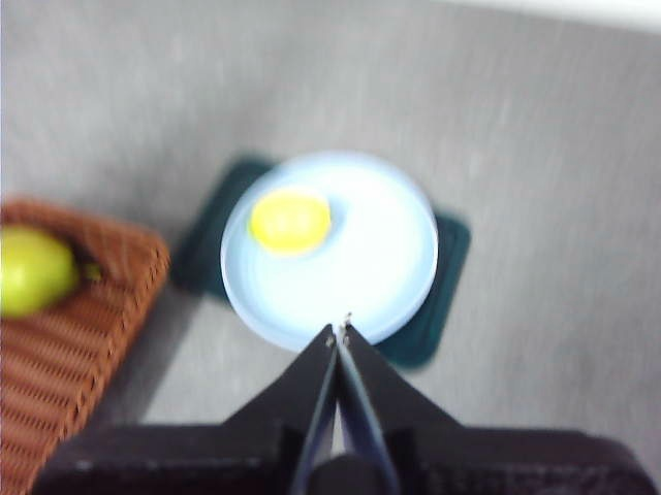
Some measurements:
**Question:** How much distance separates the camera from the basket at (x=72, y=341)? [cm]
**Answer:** 42.0 cm

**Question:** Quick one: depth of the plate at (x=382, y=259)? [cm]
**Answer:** 43.8 cm

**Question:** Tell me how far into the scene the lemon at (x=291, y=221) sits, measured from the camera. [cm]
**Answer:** 41.1 cm

